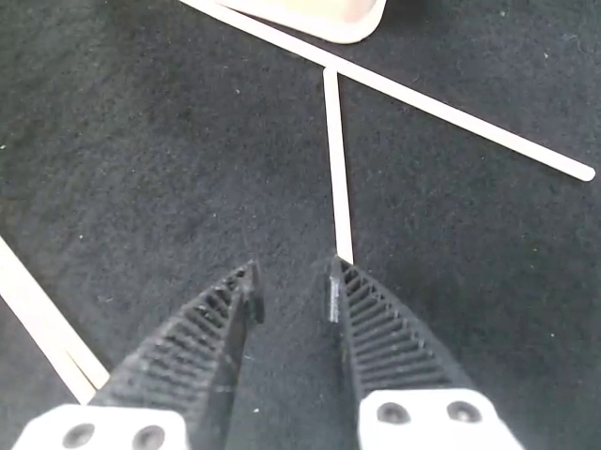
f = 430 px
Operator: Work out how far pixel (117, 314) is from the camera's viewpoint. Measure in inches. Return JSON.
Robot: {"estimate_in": 6.5}
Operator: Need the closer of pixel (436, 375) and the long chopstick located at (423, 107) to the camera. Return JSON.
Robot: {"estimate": "pixel (436, 375)"}
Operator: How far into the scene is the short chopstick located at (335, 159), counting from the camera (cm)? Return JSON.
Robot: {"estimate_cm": 18.1}
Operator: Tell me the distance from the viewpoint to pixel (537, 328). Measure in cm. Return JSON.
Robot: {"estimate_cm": 16.9}
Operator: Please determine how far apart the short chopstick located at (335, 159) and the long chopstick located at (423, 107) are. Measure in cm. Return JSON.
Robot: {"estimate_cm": 4.6}
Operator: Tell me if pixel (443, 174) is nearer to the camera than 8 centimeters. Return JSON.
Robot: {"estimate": false}
